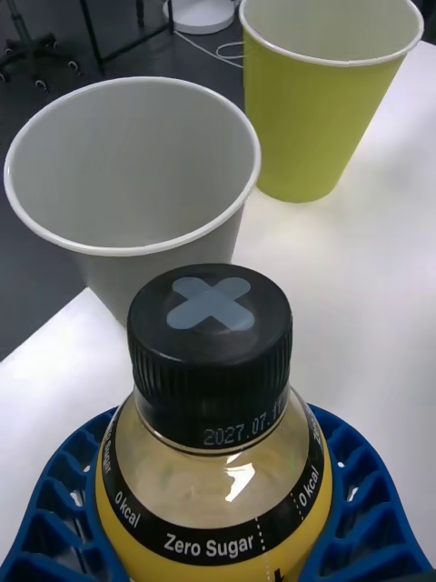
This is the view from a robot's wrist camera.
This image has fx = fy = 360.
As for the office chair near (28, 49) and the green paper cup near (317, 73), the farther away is the office chair.
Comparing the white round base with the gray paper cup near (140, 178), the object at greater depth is the white round base.
